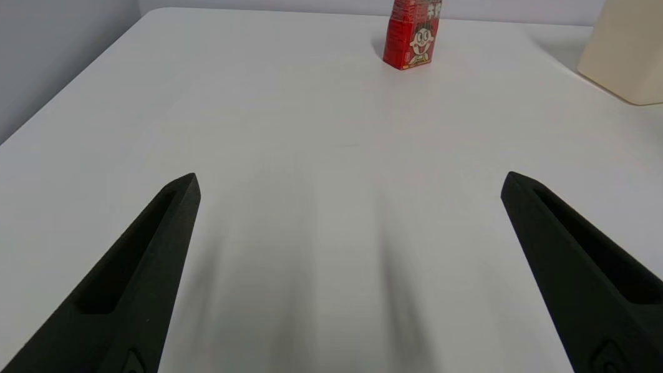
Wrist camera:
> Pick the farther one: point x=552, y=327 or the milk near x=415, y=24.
Between point x=552, y=327 and the milk near x=415, y=24, the greater distance from the camera belongs to the milk near x=415, y=24.
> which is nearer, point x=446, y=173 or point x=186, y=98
Looking at point x=446, y=173 and point x=186, y=98, what sits nearer the lens is point x=446, y=173.
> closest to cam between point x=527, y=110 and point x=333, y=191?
Looking at point x=527, y=110 and point x=333, y=191, the camera sits closer to point x=333, y=191.
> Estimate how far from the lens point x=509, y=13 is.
From the lens, point x=509, y=13 is about 60.4 centimetres away.
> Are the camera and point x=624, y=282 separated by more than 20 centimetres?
No
